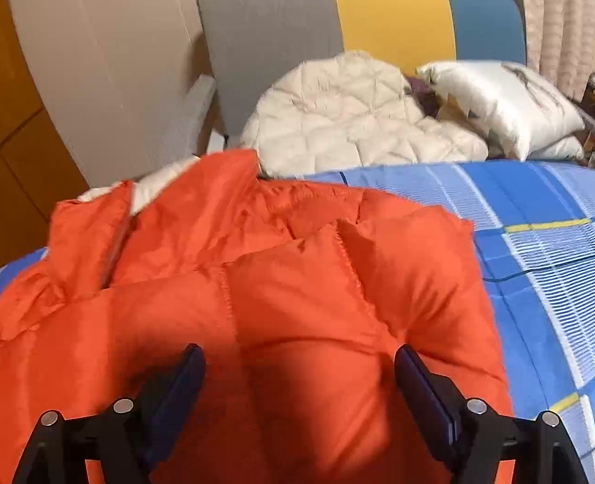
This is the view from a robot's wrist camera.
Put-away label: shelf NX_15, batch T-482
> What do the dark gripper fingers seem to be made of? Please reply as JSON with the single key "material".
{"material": "plastic"}
> How far does the camera sit from the spot at pixel [430, 378] (inches)?
3.2 inches.
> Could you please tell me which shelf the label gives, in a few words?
Shelf NX_15
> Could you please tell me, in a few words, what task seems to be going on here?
Folding or handling a padded garment
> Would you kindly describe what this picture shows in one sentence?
A puffy orange-red padded item lies on a bed with a blue checked cover, with a cream quilted item and a shiny white pillow behind it.
